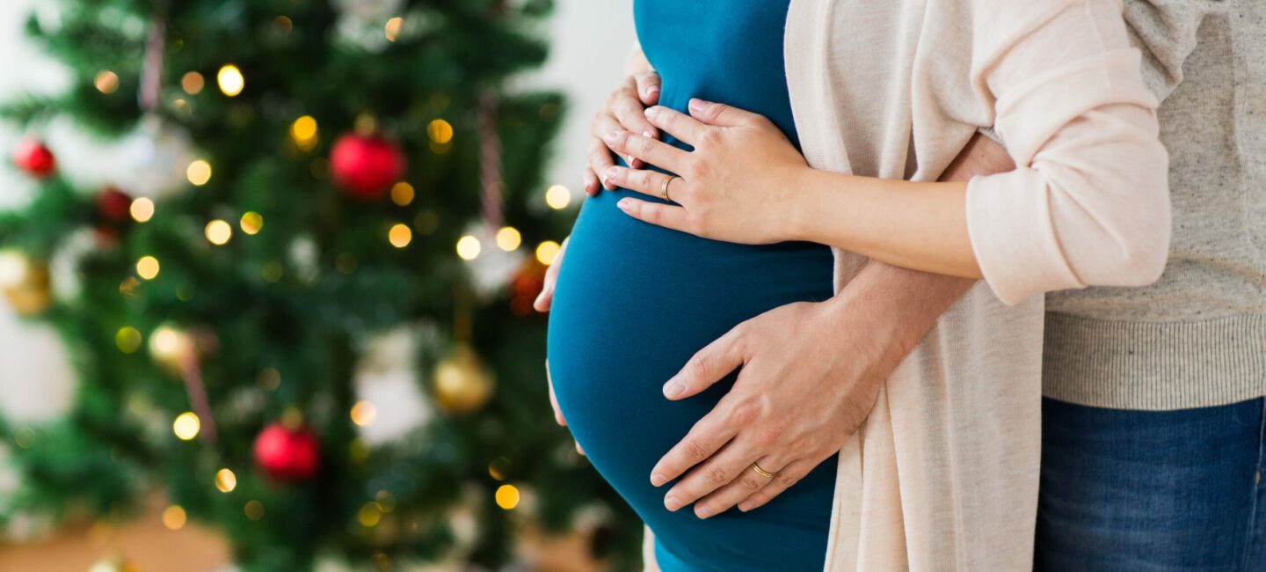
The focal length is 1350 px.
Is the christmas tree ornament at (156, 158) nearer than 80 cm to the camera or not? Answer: No
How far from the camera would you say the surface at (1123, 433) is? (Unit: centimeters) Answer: The depth is 74.1 cm.
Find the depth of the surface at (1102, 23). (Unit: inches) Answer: It's 24.1 in away.
